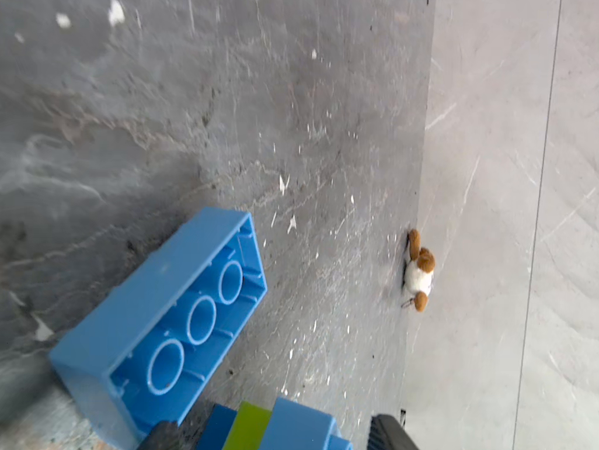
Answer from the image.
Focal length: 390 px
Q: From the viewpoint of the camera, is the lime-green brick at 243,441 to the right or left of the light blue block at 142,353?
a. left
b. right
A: b
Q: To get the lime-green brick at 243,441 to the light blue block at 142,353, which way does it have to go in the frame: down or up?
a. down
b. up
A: b
